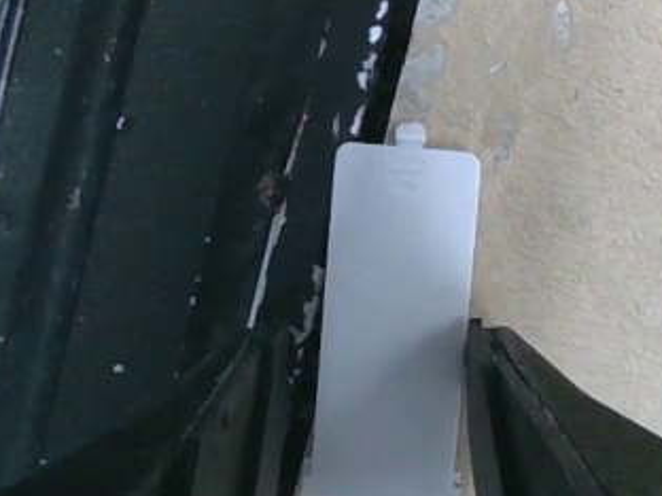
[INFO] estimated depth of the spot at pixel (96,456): 9 cm
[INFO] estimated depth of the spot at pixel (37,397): 16 cm
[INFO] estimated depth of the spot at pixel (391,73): 15 cm
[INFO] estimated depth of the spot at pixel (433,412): 16 cm
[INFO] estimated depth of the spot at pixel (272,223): 16 cm
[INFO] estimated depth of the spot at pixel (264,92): 15 cm
